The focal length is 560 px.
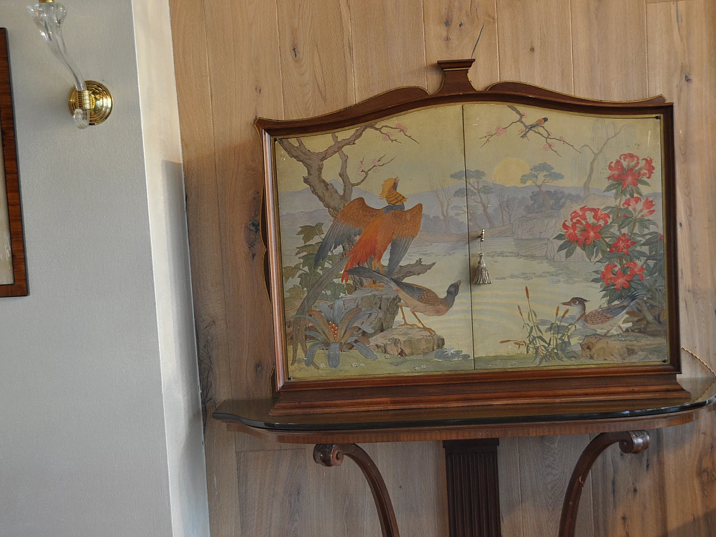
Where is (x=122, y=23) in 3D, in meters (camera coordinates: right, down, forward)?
(-0.57, -0.59, 1.36)

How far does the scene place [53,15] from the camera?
1.16 m

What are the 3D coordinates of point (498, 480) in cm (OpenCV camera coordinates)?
(42, 63, 164)

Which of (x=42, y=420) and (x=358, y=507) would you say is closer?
(x=42, y=420)

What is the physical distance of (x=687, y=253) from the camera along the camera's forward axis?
1.58 meters

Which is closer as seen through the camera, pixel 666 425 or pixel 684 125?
pixel 666 425

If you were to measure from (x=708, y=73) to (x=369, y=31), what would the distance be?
0.96m

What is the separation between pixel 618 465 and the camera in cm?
162

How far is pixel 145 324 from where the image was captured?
1395mm

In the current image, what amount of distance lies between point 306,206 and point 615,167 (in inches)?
32.4

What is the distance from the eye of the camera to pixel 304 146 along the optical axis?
150cm

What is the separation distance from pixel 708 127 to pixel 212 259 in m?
1.47

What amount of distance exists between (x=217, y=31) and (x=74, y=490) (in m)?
1.29

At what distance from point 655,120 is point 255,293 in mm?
1194

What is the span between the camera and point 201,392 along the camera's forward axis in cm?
167

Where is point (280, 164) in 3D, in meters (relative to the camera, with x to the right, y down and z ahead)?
(-0.21, -0.28, 1.50)

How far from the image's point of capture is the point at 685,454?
5.25 feet

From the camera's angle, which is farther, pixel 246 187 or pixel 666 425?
pixel 246 187

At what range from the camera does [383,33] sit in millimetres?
1609

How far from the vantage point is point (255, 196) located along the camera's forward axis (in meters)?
1.65

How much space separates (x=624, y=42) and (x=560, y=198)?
51cm
